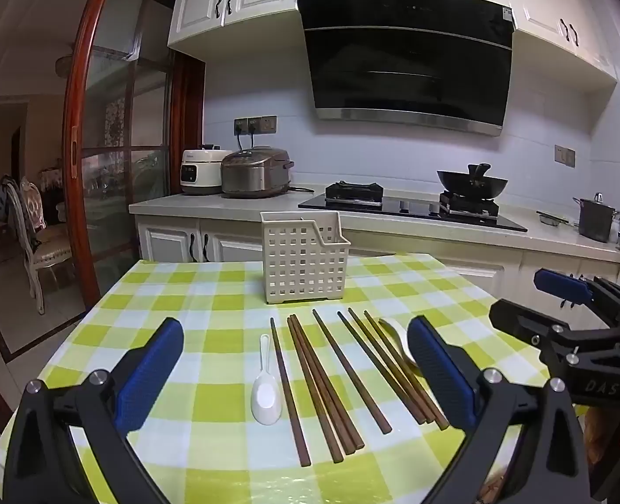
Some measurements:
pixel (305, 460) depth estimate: 0.190 m
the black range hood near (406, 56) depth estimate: 0.848 m
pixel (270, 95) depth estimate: 1.278 m
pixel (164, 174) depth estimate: 1.409 m
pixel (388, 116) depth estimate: 1.089 m
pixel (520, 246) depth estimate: 0.641 m
